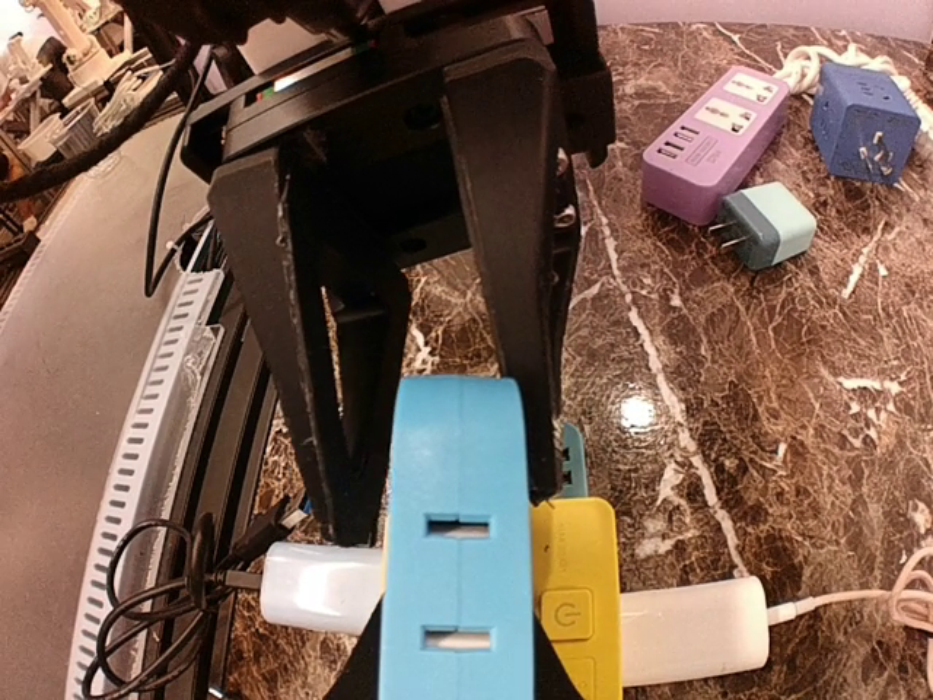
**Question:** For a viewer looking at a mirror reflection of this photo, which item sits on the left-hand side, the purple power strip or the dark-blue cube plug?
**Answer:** The dark-blue cube plug.

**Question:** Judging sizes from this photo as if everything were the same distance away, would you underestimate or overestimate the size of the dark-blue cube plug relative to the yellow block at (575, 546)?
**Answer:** Underestimate.

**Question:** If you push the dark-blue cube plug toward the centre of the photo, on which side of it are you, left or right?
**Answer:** Right.

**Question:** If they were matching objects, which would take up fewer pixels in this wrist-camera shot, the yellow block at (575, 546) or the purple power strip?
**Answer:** The purple power strip.

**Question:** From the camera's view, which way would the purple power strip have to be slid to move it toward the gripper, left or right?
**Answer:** Left.

